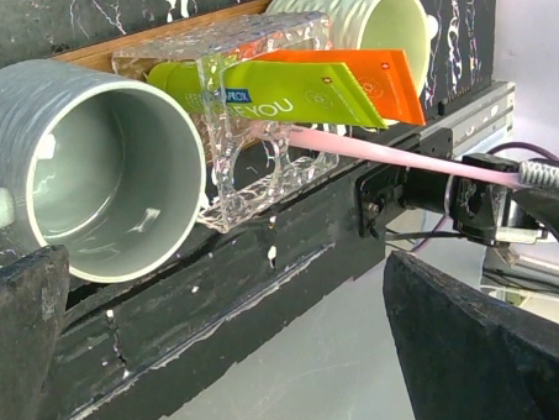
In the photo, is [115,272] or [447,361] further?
[115,272]

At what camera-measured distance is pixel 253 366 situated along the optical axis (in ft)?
1.674

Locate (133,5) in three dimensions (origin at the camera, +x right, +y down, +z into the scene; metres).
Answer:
(-0.094, -0.131, 0.332)

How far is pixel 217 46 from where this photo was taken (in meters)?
0.261

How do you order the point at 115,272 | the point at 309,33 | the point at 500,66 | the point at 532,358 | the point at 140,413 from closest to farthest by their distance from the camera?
1. the point at 532,358
2. the point at 115,272
3. the point at 309,33
4. the point at 140,413
5. the point at 500,66

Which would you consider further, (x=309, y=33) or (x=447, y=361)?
(x=309, y=33)

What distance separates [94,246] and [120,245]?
1.3 centimetres

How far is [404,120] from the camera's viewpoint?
27.5 centimetres

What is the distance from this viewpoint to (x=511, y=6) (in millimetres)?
747

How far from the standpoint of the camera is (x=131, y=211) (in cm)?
28.8

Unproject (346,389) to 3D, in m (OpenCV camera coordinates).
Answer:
(0.078, 0.215, 0.654)

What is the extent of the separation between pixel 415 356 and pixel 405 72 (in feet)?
0.523

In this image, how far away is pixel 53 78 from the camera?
22.1 cm

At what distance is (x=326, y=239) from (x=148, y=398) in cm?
23.4

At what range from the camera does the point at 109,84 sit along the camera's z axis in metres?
0.210

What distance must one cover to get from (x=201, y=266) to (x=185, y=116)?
21.2cm

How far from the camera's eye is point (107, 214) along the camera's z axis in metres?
0.297

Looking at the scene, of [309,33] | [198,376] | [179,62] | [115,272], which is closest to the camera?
[115,272]

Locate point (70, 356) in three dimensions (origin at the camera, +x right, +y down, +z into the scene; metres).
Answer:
(-0.145, 0.101, 0.360)

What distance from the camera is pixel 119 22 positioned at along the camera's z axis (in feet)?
1.074

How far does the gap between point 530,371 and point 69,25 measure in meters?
0.306

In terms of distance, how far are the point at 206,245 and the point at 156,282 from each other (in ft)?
0.173

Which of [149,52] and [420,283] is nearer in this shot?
[420,283]
